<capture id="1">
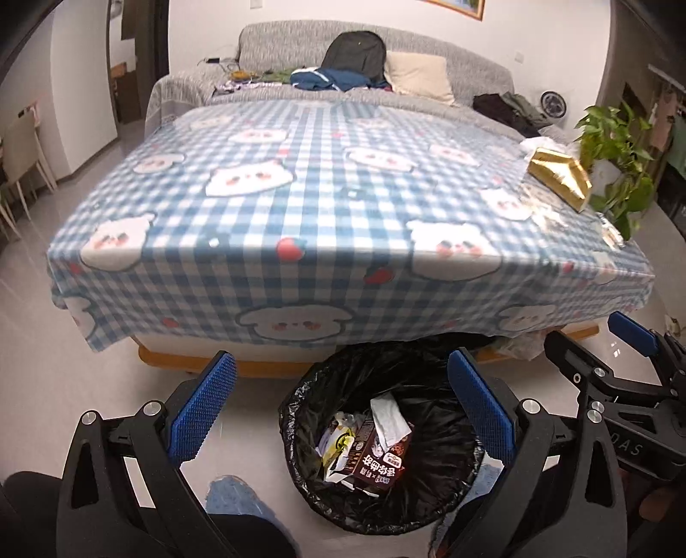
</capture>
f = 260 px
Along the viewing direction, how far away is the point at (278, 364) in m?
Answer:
about 0.438 m
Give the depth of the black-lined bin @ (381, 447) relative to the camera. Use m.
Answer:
about 0.395 m
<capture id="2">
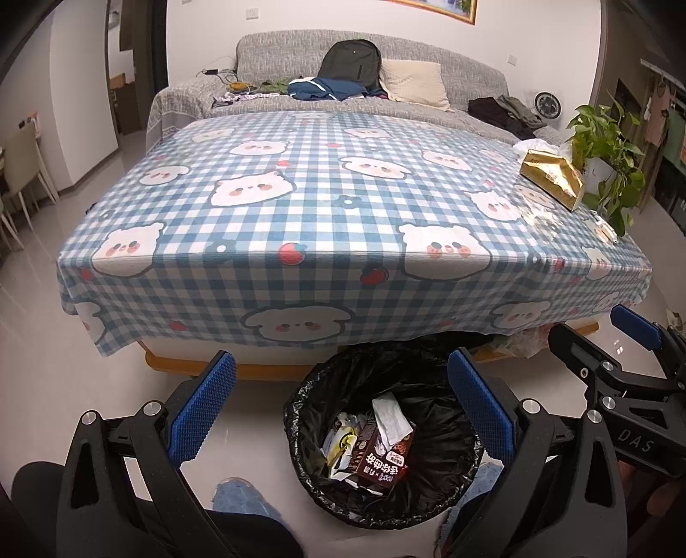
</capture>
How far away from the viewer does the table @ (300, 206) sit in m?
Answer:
about 0.273 m
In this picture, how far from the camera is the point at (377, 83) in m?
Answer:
about 1.235 m
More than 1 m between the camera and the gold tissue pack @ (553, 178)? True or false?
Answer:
false
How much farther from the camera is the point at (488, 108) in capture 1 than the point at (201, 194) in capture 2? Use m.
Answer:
0.927 m
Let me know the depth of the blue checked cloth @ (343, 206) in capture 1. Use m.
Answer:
about 0.248 m
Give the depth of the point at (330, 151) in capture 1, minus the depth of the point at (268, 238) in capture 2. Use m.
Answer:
0.104 m
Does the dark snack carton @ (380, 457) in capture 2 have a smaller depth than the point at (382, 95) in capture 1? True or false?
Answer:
true
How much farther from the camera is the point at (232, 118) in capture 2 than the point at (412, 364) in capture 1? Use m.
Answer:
0.188 m
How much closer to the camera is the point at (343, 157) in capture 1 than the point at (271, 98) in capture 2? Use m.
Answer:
0.686 m
